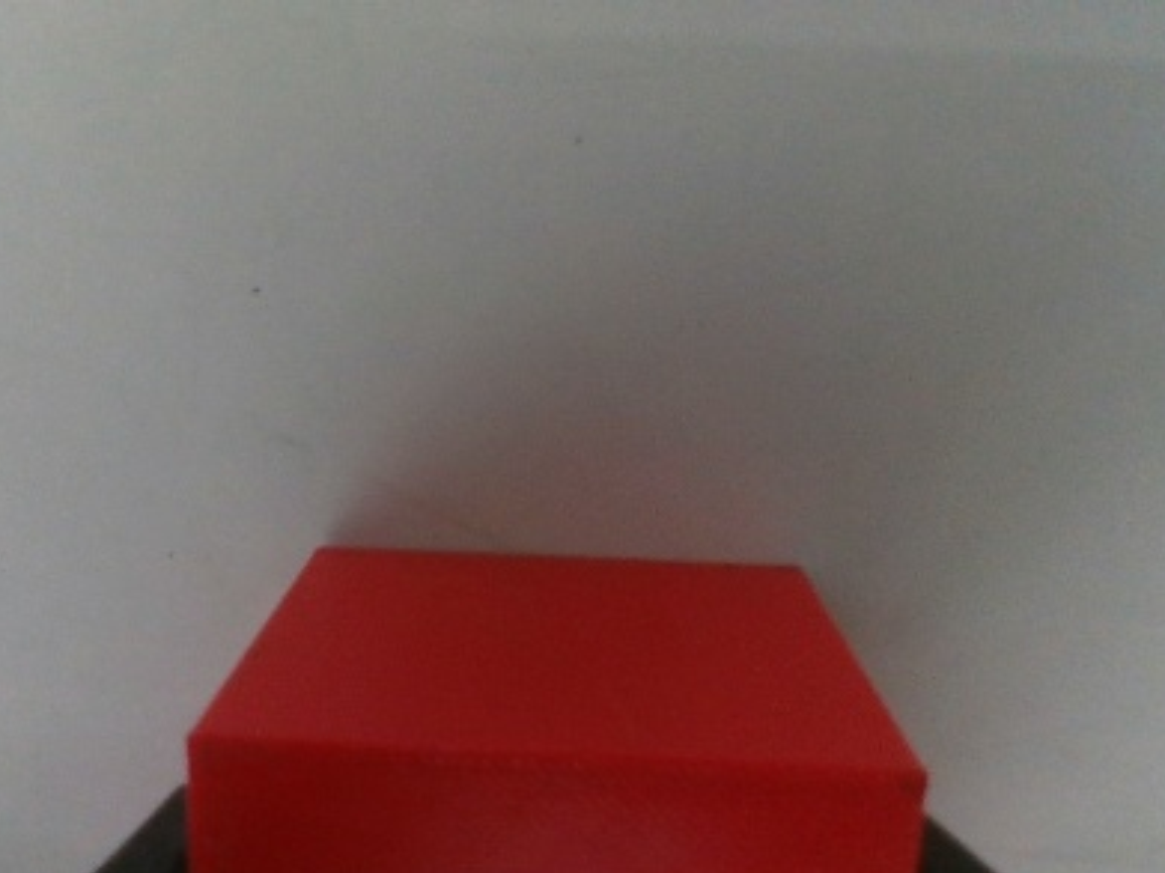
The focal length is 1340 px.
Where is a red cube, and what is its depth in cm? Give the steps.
Position in the image: (555, 785)
Edge pixels: (189, 810), (919, 810)
Size in the image = 919 − 189 = 730 px
True size ≈ 5.0 cm
Distance from the camera = focal length × true size / size in the image = 1340 × 5.0 / 730 = 9.2 cm
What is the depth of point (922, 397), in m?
0.130
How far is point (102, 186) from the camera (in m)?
0.131
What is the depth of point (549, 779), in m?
0.091
